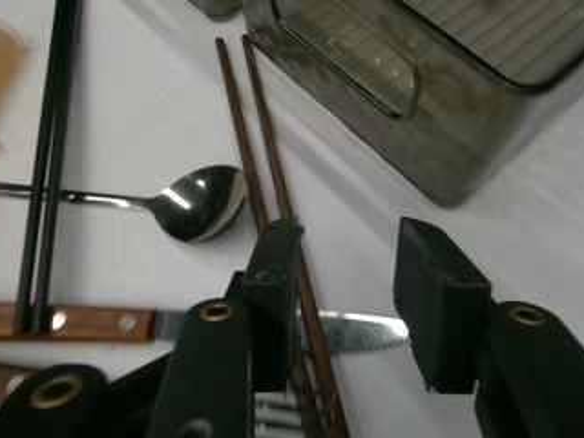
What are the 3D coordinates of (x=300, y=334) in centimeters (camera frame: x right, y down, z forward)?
(0.3, 4.6, 15.6)

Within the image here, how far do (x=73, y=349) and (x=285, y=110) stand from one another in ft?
0.472

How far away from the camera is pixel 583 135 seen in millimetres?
188

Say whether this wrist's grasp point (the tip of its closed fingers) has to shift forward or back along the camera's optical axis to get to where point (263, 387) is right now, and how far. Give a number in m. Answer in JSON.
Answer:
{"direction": "back", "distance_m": 0.040}

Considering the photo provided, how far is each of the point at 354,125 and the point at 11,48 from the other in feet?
0.648

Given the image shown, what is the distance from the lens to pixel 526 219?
0.172m

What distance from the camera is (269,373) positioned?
72 mm

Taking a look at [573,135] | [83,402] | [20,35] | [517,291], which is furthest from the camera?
[20,35]

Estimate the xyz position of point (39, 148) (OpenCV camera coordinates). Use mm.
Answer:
(-118, -33, 189)

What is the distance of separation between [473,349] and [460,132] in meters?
0.090

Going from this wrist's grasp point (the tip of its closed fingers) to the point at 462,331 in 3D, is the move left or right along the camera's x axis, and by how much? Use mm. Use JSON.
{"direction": "right", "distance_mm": 17}

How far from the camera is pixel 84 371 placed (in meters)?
0.059

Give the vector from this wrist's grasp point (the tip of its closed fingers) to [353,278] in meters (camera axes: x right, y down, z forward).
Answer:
(0.012, 0.018, 0.054)

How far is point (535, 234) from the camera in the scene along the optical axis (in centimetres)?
16.9

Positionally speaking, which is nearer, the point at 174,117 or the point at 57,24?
the point at 174,117

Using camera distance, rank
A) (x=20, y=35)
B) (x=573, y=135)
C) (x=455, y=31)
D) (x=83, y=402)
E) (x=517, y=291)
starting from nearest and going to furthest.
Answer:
1. (x=83, y=402)
2. (x=517, y=291)
3. (x=573, y=135)
4. (x=455, y=31)
5. (x=20, y=35)

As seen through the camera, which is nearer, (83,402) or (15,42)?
(83,402)

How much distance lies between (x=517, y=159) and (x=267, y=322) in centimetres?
16.6

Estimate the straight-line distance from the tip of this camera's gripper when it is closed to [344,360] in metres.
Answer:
0.063

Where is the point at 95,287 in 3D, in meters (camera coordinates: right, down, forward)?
(-0.083, 0.029, 0.171)

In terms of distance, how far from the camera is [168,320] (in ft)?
0.517

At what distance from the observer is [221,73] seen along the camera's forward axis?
218mm

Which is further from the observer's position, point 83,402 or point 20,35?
point 20,35

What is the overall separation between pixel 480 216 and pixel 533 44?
0.376 ft

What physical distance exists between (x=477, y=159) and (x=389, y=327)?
72mm

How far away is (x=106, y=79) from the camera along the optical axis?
221 millimetres

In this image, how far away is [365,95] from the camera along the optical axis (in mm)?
166
